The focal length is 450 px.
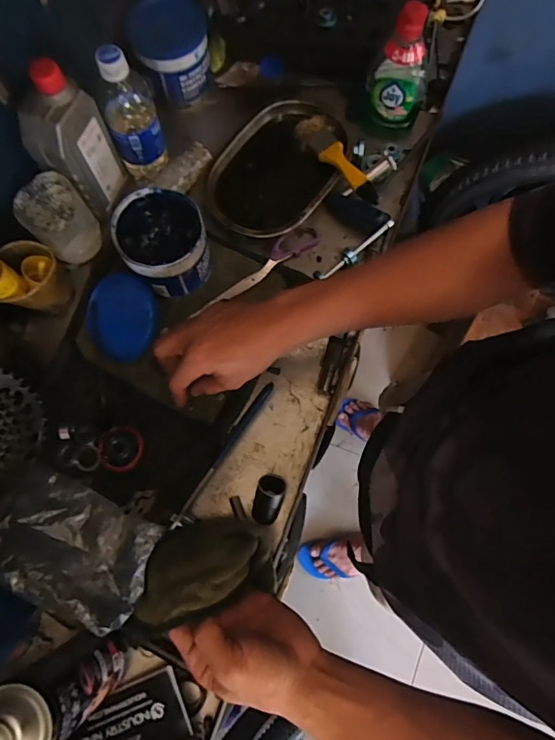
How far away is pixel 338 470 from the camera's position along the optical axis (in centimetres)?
132.9

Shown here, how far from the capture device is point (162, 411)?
53.6 centimetres

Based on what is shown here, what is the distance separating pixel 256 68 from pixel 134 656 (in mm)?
777

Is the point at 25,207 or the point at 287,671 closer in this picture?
the point at 287,671

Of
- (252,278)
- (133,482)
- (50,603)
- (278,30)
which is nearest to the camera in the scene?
(50,603)

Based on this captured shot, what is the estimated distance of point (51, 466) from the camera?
0.513m

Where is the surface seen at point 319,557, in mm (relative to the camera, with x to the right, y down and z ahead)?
(117, 525, 1262)

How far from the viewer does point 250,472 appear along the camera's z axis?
0.518m

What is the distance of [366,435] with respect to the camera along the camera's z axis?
132.2 centimetres

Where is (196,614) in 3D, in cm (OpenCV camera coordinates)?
(-6.5, 19.6, 36.1)

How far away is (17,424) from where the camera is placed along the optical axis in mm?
479

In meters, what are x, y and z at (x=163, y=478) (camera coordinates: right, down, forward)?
(-0.131, 0.125, 0.518)

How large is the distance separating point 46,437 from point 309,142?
1.656 ft

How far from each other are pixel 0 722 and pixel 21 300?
380 millimetres

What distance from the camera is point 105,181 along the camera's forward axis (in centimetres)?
56.7

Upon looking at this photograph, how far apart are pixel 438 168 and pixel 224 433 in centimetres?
107.8

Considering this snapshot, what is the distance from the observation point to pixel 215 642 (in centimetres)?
34.9

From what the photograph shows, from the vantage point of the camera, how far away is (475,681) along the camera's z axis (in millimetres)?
402

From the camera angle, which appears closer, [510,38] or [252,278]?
[252,278]

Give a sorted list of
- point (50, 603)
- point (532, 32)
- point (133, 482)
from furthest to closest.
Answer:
1. point (532, 32)
2. point (133, 482)
3. point (50, 603)

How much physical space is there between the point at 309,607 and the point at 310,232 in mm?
1052

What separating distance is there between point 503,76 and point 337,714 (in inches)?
46.52

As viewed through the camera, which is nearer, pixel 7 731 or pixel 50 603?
pixel 7 731
